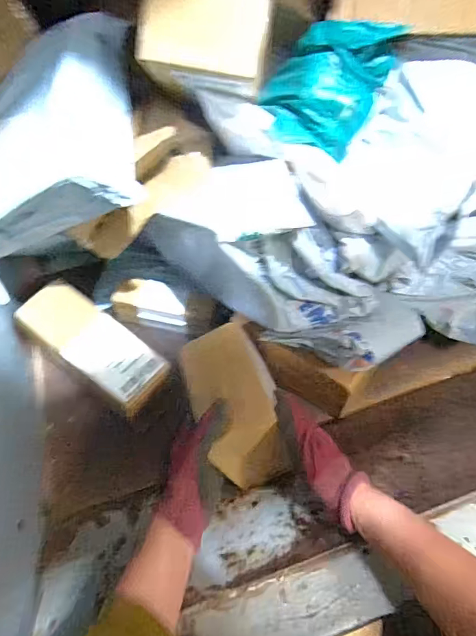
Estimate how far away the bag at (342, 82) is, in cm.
47.4
